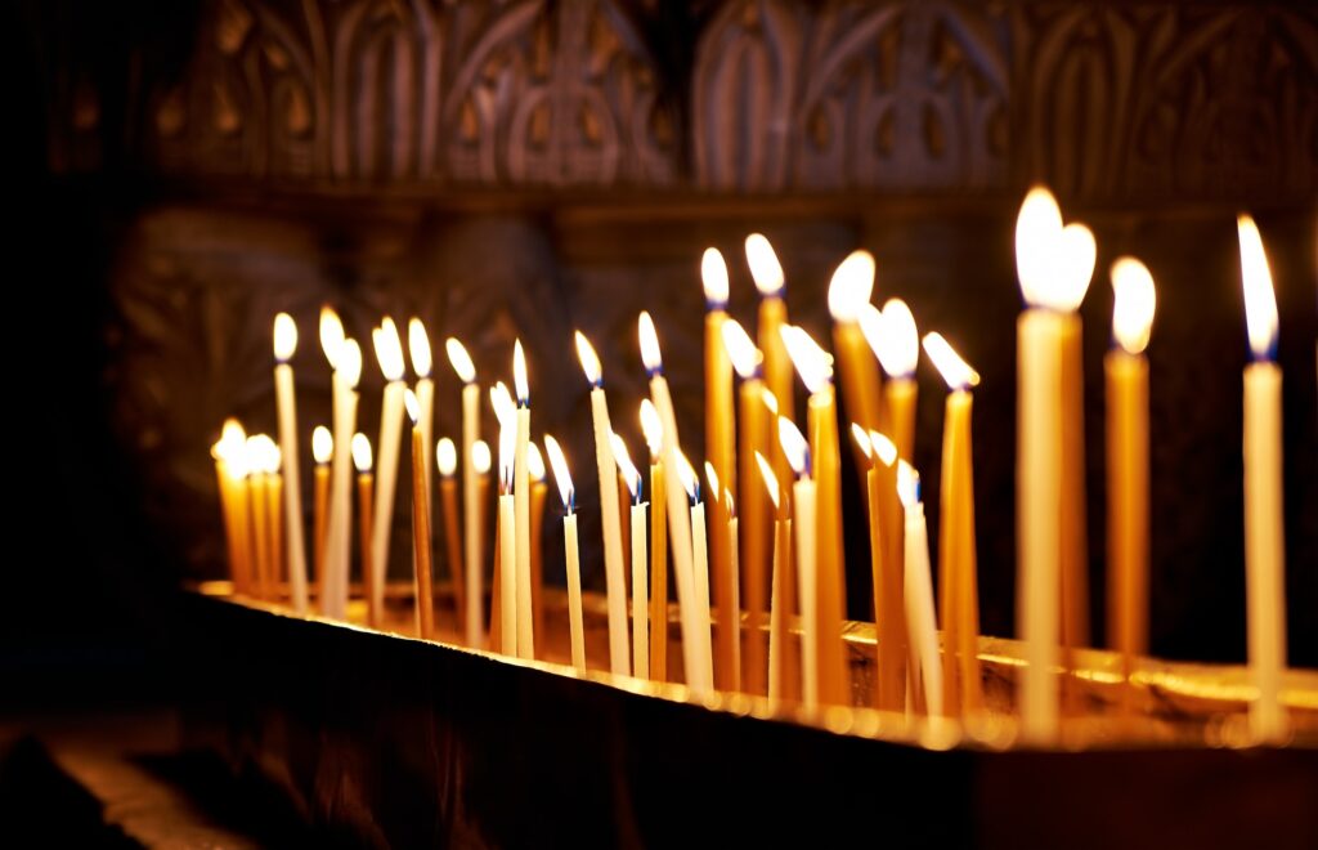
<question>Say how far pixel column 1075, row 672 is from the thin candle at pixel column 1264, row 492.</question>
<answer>20.4 centimeters</answer>
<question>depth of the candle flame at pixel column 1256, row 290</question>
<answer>82.1 centimeters</answer>
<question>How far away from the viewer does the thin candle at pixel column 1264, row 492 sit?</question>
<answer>73.5 centimeters</answer>
